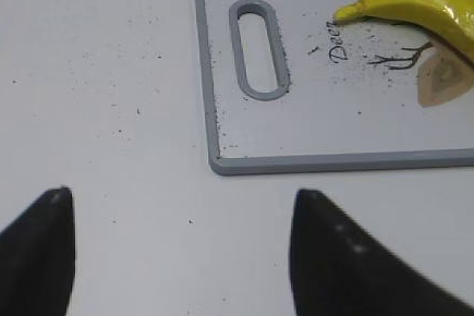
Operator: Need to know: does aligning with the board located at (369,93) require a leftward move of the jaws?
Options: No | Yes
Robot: No
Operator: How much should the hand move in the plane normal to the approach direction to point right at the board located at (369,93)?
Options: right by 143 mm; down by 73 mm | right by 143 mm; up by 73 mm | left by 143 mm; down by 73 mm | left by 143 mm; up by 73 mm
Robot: right by 143 mm; down by 73 mm
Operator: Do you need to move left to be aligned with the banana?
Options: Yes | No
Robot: No
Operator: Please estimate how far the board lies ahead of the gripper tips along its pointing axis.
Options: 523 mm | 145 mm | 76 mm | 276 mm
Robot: 276 mm
